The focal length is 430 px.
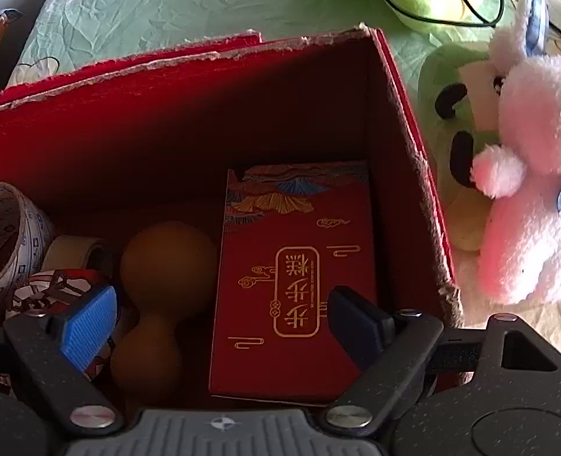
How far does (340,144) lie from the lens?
9.61 inches

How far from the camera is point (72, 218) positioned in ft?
0.97

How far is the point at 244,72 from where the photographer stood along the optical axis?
0.19 m

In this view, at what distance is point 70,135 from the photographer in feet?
0.70

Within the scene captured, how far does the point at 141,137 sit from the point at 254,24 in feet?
0.66

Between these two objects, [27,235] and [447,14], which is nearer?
[27,235]

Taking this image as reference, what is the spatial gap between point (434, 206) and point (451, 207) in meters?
0.12

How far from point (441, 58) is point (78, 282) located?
256 millimetres

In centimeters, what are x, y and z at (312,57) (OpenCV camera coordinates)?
(1.5, -7.4, 18.1)

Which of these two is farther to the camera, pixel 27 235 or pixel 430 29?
pixel 430 29

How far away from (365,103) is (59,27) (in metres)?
0.38

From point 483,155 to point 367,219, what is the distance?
0.07 m

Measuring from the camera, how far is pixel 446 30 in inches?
12.44

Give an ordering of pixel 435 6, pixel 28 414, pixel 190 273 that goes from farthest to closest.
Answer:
pixel 435 6, pixel 190 273, pixel 28 414

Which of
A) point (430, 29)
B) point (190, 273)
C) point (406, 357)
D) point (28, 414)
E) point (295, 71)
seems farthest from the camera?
point (430, 29)

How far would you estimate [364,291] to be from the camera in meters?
0.21

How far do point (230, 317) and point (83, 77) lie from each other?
0.451 feet

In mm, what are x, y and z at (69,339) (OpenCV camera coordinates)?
(-48, 27, 91)

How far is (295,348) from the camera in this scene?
204 millimetres

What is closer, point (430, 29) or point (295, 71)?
point (295, 71)

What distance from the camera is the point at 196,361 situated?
0.24m

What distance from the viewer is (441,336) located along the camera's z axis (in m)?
0.09

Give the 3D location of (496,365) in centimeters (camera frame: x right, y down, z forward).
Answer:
(4.1, 2.7, 7.3)
